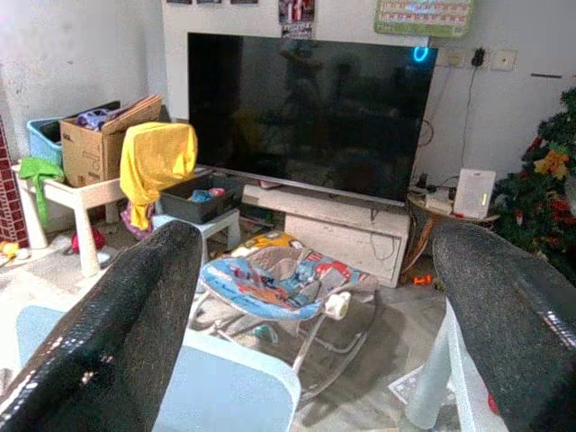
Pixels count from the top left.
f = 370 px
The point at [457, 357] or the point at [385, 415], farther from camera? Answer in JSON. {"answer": "point at [385, 415]"}
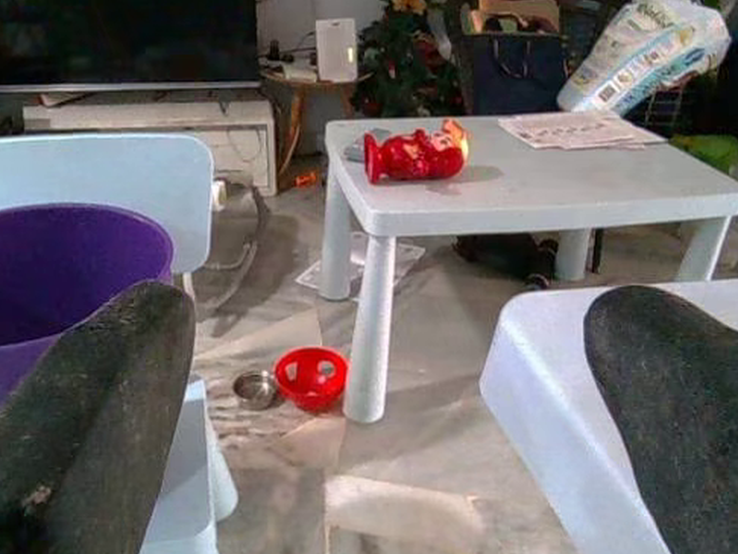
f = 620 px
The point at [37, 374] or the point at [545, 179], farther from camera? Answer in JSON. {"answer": "point at [545, 179]"}
